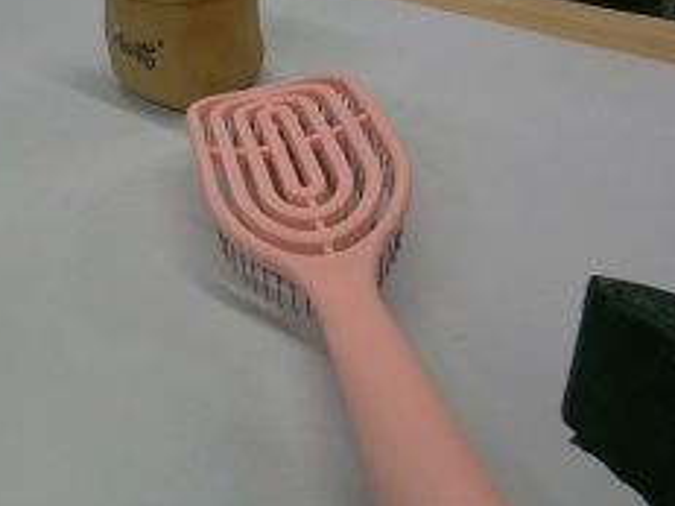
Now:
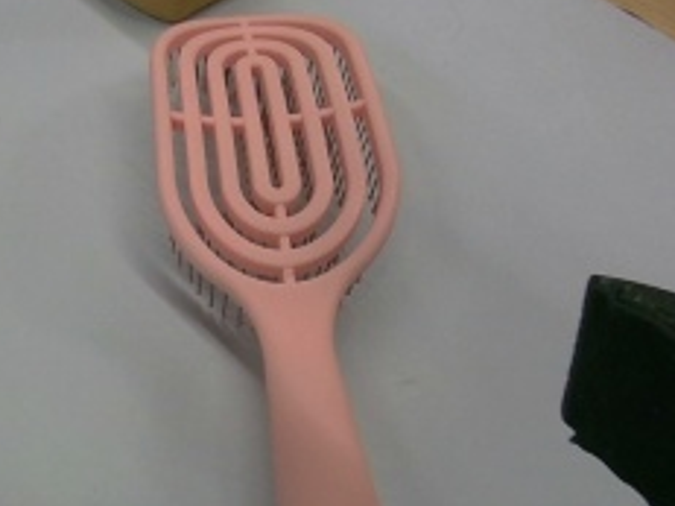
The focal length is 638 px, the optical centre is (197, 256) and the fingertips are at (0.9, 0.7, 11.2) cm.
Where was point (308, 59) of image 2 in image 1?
[316, 103]
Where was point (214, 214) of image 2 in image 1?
[257, 213]
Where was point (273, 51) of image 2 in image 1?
[286, 101]
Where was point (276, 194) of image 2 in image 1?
[305, 191]
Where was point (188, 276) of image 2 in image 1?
[243, 278]
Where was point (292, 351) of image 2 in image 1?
[343, 307]
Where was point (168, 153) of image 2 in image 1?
[211, 177]
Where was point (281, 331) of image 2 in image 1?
[330, 292]
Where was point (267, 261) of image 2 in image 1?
[307, 240]
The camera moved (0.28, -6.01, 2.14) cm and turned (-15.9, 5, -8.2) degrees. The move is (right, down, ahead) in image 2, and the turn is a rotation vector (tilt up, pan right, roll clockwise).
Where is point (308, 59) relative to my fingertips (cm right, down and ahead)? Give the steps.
Match in image 1: (316, 103)
Lens distortion: small
With the camera's turn undone = (316, 103) rotated by (15.9, -5, 8.2) degrees = (305, -81)
Disparity in y = -81 − 59 = -140 px
Pixels from centre = -81 − 256 = -337 px
Depth = (focal length × move down − pixels from centre × move ahead) ÷ disparity = (638 × (-6.01) − (-337) × 2.14) ÷ (-140) = (-3834.38 − (-721.18)) ÷ (-140) = -3113.2 ÷ (-140) = 22.2 cm
Right of the camera = (x − centre x) × depth ÷ focal length = (308 − 197) × 22.2 ÷ 638 = 3.9 cm
Down from the camera = (y − centre y) × depth ÷ focal length = (59 − 256) × 22.2 ÷ 638 = -6.9 cm
Offset = (right, down, depth) − fingertips = (3.9, -6.9, 22.2) − (0.9, 0.7, 11.2) = (3.0, -7.6, 11.0) cm
If I closed now, would that point be between the fingertips? no
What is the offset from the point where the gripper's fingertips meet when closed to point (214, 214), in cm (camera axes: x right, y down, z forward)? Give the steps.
Match in image 1: (257, 213)
Lens distortion: small
With the camera's turn undone = (257, 213) rotated by (15.9, -5, 8.2) degrees = (222, 34)
Disparity in y = 34 − 214 = -180 px
Pixels from centre = 34 − 256 = -222 px
Depth = (focal length × move down − pixels from centre × move ahead) ÷ disparity = (638 × (-6.01) − (-222) × 2.14) ÷ (-180) = (-3834.38 − (-475.08)) ÷ (-180) = -3359.3 ÷ (-180) = 18.7 cm
Right of the camera = (x − centre x) × depth ÷ focal length = (214 − 197) × 18.7 ÷ 638 = 0.5 cm
Down from the camera = (y − centre y) × depth ÷ focal length = (214 − 256) × 18.7 ÷ 638 = -1.2 cm
Offset = (right, down, depth) − fingertips = (0.5, -1.2, 18.7) − (0.9, 0.7, 11.2) = (-0.4, -1.9, 7.5) cm
If I closed now, would that point be between the fingertips? no
